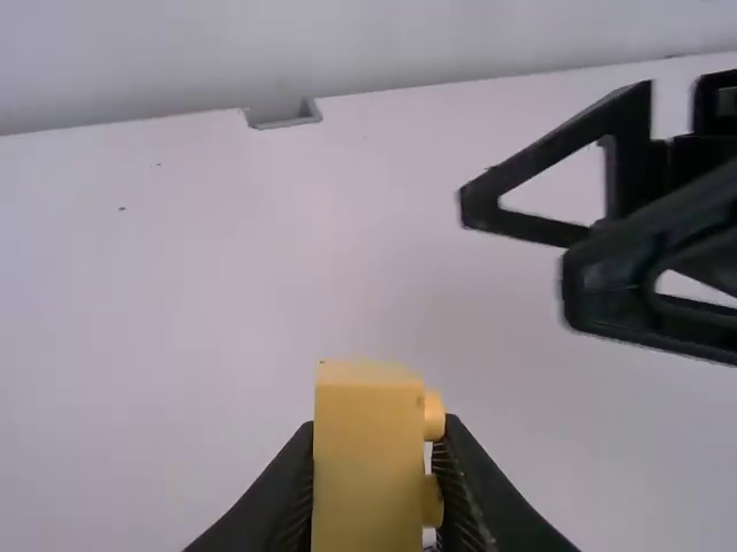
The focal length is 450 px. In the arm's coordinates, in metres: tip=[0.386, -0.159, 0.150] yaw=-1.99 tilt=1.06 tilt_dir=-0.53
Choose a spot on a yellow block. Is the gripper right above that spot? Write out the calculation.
Yellow block: at (369, 460)
Going straight down, the gripper lands at: (380, 443)
Gap right in the picture ≈ -0.005 m
Gap up in the picture ≈ -0.008 m
Picture right, in the arm's axes = (cos(yaw), sin(yaw)) = (cos(-1.99), sin(-1.99)) = (-0.407, -0.913)
Picture up, in the arm's axes = (-sin(yaw), cos(yaw)) = (0.913, -0.407)
Move = gap right × picture right + gap up × picture up = -0.005 × (-0.407, -0.913) + (-0.008) × (0.913, -0.407) = (-0.005, 0.008) m
Goal = tip + move = (0.386, -0.159) + (-0.005, 0.008) = (0.381, -0.151) m
Length of the move = √((-0.005)² + 0.008²) = 0.009 m
Lined up (within 0.02 m)? 0.009 < 0.02, so yes
